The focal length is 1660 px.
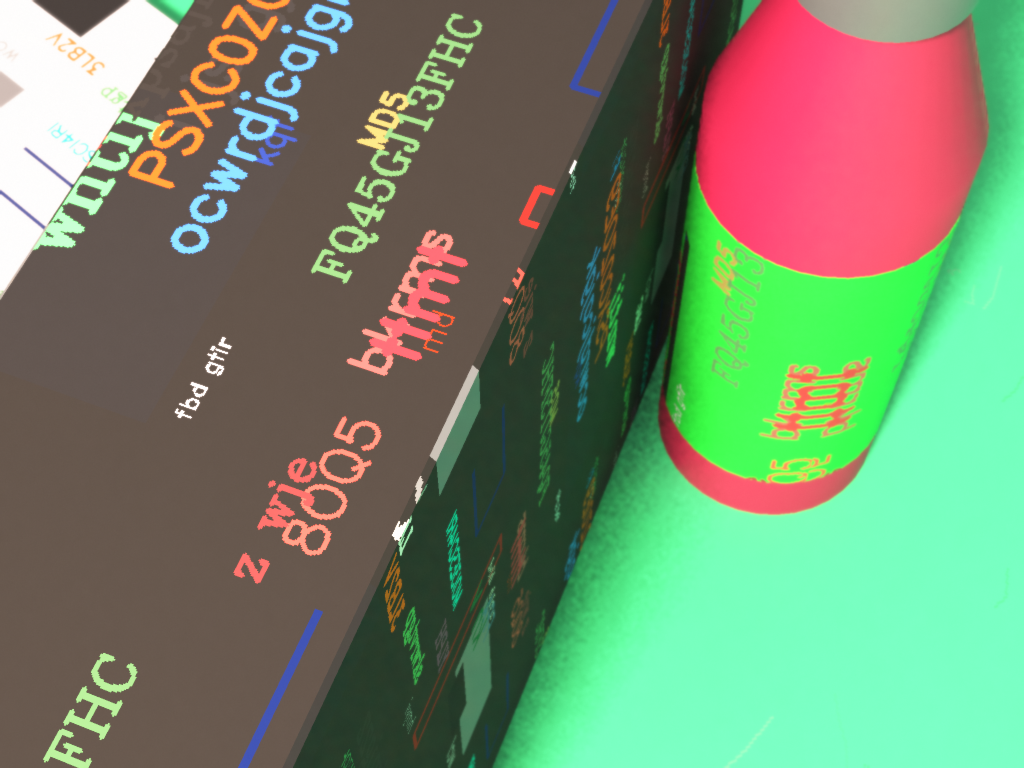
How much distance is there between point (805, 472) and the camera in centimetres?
33.7

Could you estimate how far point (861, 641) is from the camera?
339 mm

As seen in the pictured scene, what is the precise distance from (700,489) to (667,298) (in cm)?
4.2

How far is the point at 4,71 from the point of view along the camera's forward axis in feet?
1.32

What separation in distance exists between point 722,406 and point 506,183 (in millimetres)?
124

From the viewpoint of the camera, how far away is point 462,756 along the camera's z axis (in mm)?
282

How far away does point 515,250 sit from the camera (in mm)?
204

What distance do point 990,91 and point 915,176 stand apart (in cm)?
16.9

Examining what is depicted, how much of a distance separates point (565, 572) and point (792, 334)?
0.07 m

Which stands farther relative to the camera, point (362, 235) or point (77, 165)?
point (77, 165)

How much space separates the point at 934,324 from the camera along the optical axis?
378 mm

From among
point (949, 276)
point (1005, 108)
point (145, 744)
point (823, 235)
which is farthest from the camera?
point (1005, 108)

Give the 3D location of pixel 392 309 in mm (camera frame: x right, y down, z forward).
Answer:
(-14, -9, 200)

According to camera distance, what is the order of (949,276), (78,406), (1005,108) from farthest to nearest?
(1005,108), (949,276), (78,406)

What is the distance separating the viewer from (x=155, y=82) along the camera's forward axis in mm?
218

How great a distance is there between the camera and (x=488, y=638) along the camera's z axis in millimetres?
268

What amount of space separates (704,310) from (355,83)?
0.11m

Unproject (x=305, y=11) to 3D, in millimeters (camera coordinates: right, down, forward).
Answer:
(-28, -50, 224)

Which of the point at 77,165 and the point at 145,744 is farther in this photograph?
the point at 77,165

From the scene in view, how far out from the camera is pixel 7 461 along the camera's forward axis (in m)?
0.19

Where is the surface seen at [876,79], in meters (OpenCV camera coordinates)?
(0.054, -0.045, 0.246)

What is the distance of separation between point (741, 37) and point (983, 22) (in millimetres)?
182
